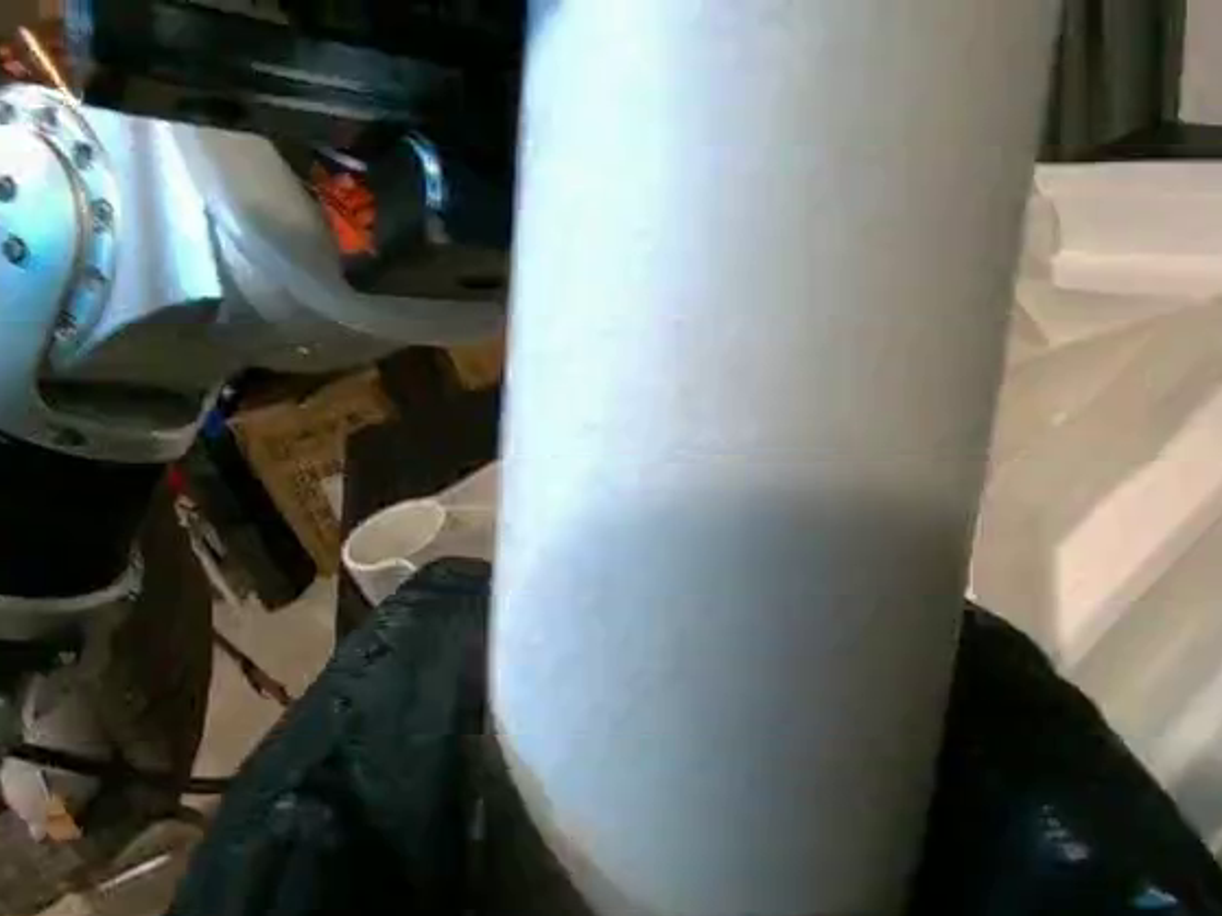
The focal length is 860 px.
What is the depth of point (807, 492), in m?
0.06
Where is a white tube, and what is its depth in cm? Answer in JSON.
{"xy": [777, 186], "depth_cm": 5.8}
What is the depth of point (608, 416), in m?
0.07
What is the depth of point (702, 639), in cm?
6.6
